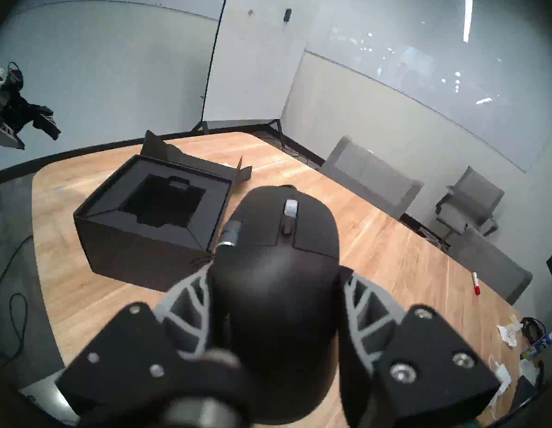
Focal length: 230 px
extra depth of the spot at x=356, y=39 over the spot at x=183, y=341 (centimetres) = 206
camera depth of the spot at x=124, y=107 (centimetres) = 168
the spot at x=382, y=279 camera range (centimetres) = 65
